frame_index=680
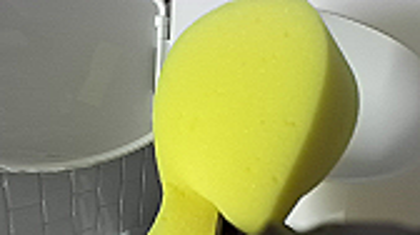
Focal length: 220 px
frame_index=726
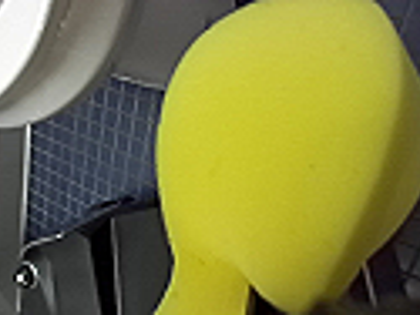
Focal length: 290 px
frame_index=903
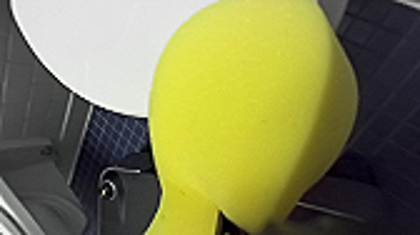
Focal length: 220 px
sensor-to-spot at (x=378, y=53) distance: 51.4 cm
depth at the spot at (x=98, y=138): 102.0 cm
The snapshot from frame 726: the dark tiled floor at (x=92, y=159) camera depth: 88.8 cm
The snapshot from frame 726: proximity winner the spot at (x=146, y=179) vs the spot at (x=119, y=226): the spot at (x=119, y=226)
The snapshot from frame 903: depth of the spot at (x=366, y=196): 37.4 cm
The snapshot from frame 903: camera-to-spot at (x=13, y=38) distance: 67.7 cm
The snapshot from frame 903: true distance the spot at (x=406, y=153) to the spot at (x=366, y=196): 23.9 cm
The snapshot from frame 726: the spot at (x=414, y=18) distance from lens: 46.3 cm
